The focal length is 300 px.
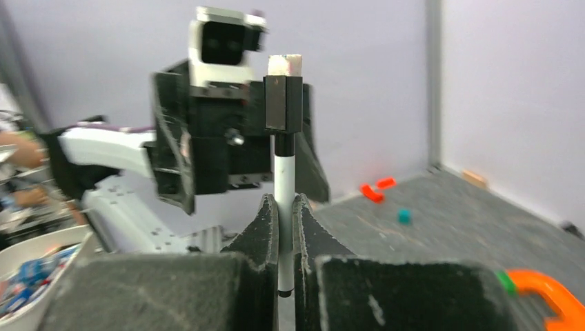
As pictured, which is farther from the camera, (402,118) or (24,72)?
(402,118)

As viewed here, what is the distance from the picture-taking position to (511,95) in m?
0.672

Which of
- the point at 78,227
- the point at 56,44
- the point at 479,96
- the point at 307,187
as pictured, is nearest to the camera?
the point at 307,187

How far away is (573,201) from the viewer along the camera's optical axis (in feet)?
1.991

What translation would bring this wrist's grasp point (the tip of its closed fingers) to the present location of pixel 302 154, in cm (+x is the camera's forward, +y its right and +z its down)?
(9.3, 1.1, -2.6)

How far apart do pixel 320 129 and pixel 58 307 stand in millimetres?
837

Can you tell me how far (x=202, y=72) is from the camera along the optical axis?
259 mm

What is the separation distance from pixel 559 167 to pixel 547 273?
23.2 cm

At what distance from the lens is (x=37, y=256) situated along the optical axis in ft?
2.761

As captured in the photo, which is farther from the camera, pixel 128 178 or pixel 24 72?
pixel 128 178

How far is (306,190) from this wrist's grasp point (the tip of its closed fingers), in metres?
0.091

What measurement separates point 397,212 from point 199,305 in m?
0.804

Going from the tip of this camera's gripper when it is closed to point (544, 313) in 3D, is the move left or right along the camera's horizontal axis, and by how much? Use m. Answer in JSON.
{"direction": "right", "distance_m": 0.392}

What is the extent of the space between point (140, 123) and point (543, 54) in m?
0.887

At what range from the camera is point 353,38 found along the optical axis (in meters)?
0.782

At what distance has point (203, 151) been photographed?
25.3 centimetres

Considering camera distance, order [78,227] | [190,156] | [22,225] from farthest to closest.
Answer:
[22,225], [78,227], [190,156]

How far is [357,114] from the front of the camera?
0.865m

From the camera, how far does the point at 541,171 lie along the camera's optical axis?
0.651 metres

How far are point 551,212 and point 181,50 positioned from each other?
910 mm

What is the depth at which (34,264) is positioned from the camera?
0.748m

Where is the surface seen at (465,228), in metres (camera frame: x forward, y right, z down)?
(0.668, 0.395, 0.140)

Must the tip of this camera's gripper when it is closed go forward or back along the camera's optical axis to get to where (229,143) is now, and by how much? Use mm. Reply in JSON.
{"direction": "forward", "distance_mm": 118}

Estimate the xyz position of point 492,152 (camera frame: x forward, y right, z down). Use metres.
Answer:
(0.766, 0.523, -0.037)

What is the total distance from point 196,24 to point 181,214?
2.281 feet

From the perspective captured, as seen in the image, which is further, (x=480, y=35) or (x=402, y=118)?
(x=402, y=118)

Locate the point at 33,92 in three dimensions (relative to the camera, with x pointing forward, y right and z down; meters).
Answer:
(0.650, -0.566, -0.162)
